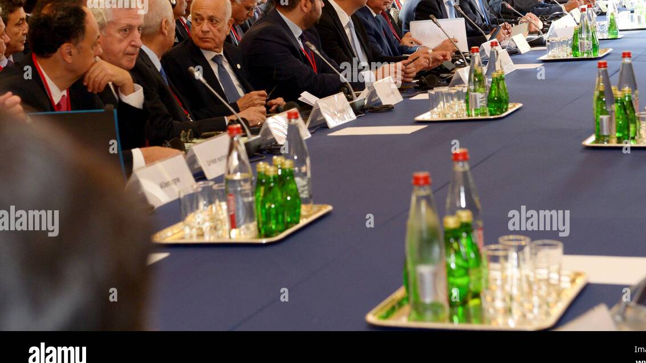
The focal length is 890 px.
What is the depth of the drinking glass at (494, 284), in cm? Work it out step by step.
Edges: (494, 244), (497, 324)
Real size ≈ 12.6 cm
Size in pixels = √((497 - 494)² + (324 - 244)²) = 80 px
Depth = focal length × real size / size in pixels = 890 × 12.6 / 80 = 140.2 cm
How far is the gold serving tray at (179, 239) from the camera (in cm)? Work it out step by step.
Edges: (153, 236), (329, 213)
Real size ≈ 39.1 cm
Size in pixels = √((329 - 153)² + (236 - 213)²) = 177 px
Depth = focal length × real size / size in pixels = 890 × 39.1 / 177 = 196.6 cm
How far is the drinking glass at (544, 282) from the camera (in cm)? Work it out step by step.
Edges: (546, 239), (546, 316)
Real size ≈ 12.2 cm
Size in pixels = 316 - 239 = 77 px
Depth = focal length × real size / size in pixels = 890 × 12.2 / 77 = 141.0 cm
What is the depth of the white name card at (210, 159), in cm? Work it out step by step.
Edges: (209, 138), (209, 180)
Real size ≈ 12.3 cm
Size in pixels = 180 - 138 = 42 px
Depth = focal length × real size / size in pixels = 890 × 12.3 / 42 = 260.6 cm
